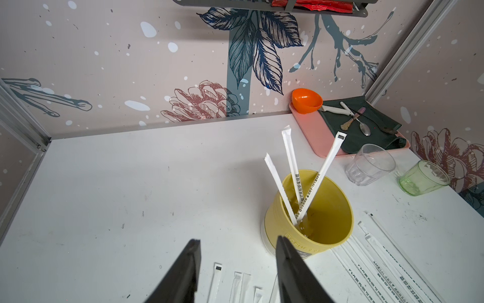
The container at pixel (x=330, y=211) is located 275 millimetres from the end effector's fingertips.
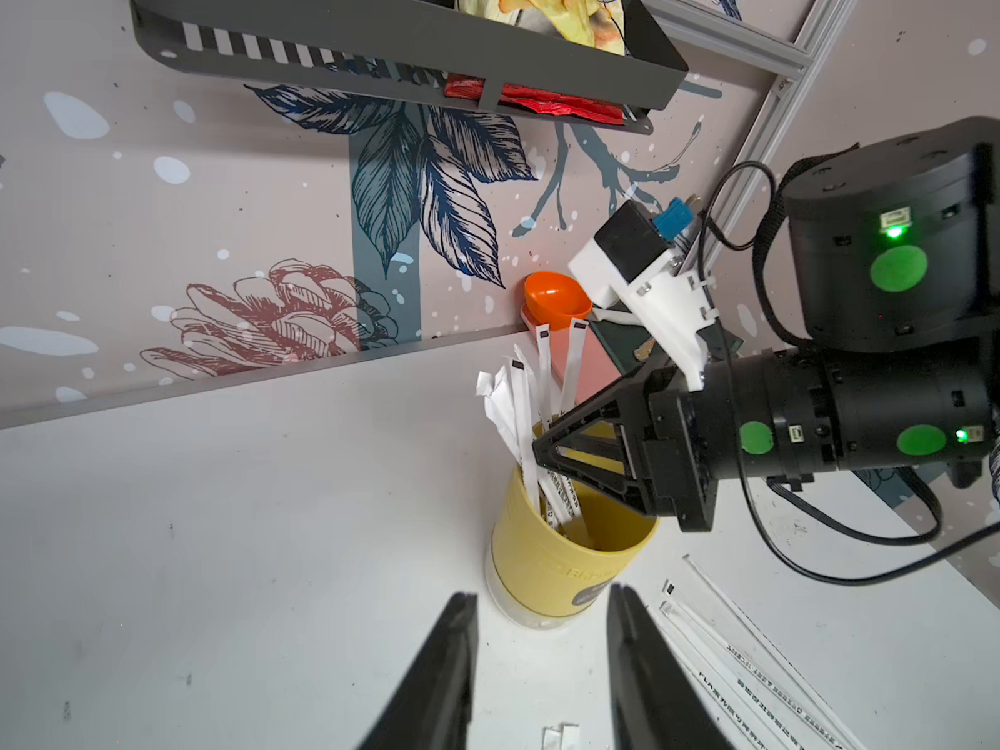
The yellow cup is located 225 millimetres from the end effector's fingertips.
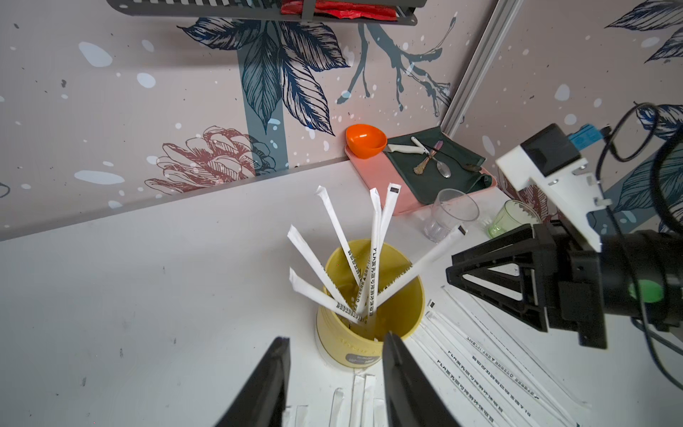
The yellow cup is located 187 millimetres from the end effector's fingertips.
